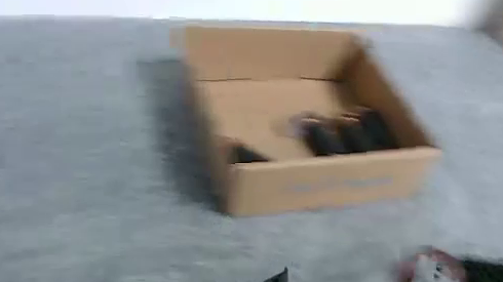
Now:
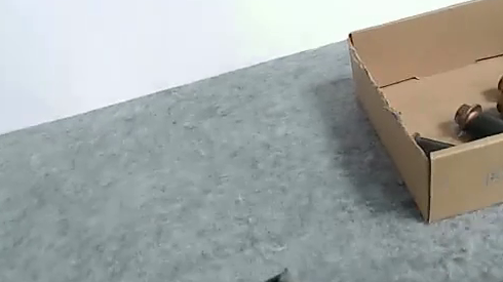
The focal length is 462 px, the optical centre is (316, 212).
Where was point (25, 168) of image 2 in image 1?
out of view
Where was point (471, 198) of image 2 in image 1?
[267, 204]
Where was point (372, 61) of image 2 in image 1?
[207, 54]
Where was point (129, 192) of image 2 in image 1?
out of view
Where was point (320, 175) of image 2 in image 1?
[137, 154]
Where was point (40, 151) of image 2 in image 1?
out of view
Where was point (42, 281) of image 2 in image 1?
out of view
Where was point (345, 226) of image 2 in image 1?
[153, 209]
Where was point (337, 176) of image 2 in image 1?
[154, 158]
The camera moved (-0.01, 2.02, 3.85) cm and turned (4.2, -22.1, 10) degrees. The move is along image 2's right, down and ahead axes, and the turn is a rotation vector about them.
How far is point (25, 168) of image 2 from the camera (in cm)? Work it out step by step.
Same point in image 1: out of view, so can't triangulate
Estimated depth ≈ 37.1 cm
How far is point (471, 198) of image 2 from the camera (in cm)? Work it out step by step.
Same point in image 1: (267, 204)
Lens distortion: small
Without the rotation = (267, 204) rotated by (-4.2, 22.1, -10) degrees = (450, 231)
Parallax in y = 231 - 198 = 33 px
Pixels from centre = 231 - 212 = 19 px
Depth = (focal length × move down - pixels from centre × move ahead) / parallax = (462 × 2.02 - 19 × 3.85) / 33 = (933.24 - 73.15) / 33 = 860.09 / 33 = 26.1 cm
